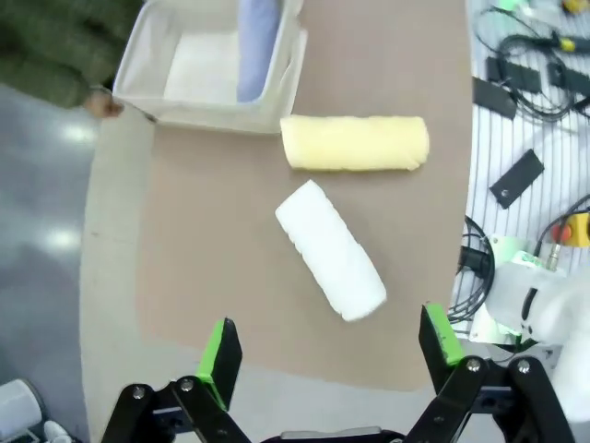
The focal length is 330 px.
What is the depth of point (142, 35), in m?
0.497
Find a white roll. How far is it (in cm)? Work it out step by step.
Position in the image: (343, 269)
Opposite edges: (294, 192), (369, 313)
Size in pixels = √((369 − 294)² + (313 − 192)²) = 142 px
Physical size ≈ 21.2 cm
Depth = focal length × physical size / size in pixels = 330 × 21.2 / 142 = 49.3 cm
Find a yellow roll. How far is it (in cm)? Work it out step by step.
Position in the image: (324, 143)
Opposite edges: (283, 142), (428, 143)
Size in pixels = √((428 − 283)² + (143 − 142)²) = 145 px
Physical size ≈ 21.9 cm
Depth = focal length × physical size / size in pixels = 330 × 21.9 / 145 = 49.8 cm
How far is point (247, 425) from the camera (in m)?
1.493
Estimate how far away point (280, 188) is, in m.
0.572
